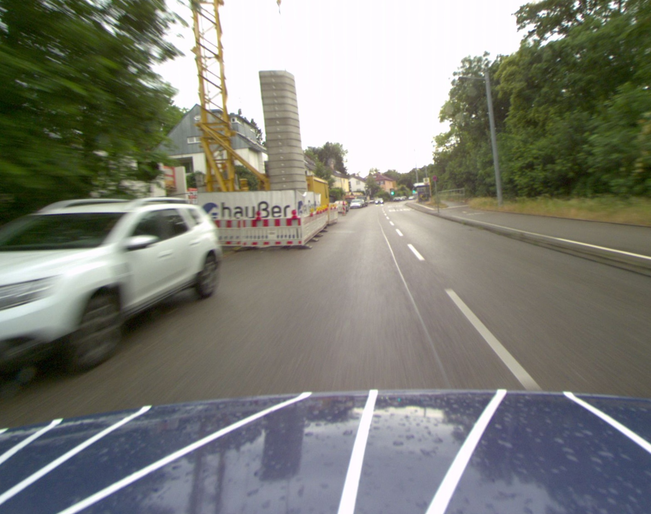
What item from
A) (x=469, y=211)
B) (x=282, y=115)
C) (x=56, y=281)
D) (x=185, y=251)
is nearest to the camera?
(x=56, y=281)

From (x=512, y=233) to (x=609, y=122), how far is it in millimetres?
8702

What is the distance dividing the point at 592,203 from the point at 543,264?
8.83m

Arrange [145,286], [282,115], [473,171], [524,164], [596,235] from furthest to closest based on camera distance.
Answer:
[473,171]
[524,164]
[282,115]
[596,235]
[145,286]

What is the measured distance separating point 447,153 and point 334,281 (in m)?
71.9

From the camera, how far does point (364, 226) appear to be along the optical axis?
21.5m

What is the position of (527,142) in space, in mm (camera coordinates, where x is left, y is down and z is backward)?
(-12117, -6763, -20567)

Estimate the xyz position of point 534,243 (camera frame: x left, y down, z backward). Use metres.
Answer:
(-5.90, -0.34, -10.02)

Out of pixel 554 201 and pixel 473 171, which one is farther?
pixel 473 171

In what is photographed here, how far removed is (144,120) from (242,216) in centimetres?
469

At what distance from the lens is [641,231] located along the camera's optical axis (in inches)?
370

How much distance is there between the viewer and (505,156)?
80.9ft

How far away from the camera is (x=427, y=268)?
8328 mm

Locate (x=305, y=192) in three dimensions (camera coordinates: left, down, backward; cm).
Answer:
(72, -268, -1558)

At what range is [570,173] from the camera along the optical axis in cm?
1697

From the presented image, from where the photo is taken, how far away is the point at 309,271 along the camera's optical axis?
9175 millimetres

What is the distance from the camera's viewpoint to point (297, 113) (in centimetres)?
1504

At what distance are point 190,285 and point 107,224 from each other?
5.20ft

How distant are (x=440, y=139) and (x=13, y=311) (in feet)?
224

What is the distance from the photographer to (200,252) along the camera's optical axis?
21.1ft

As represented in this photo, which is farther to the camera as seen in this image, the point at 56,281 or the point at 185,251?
the point at 185,251

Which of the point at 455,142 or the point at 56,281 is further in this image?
the point at 455,142

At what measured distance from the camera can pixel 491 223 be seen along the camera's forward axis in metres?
16.1
